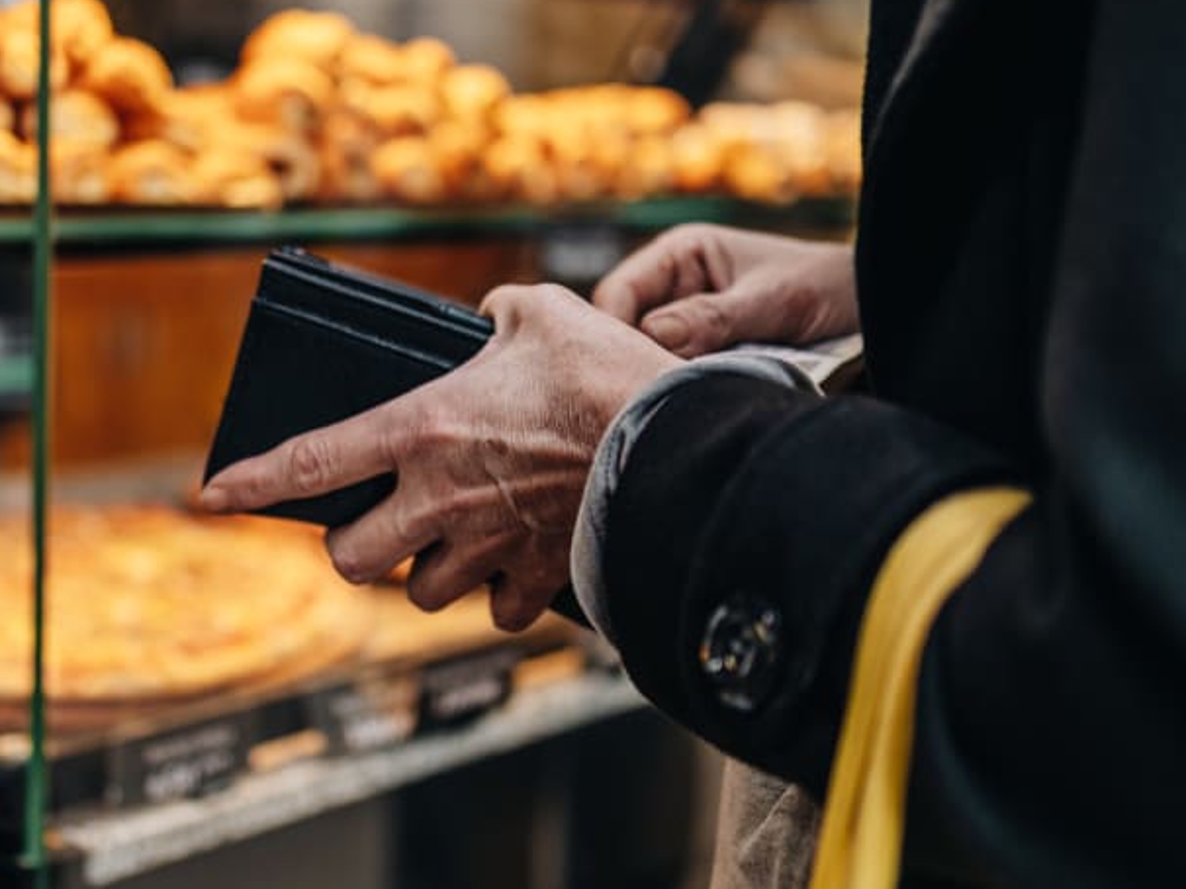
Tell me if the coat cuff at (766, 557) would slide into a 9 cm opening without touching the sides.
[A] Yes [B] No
B
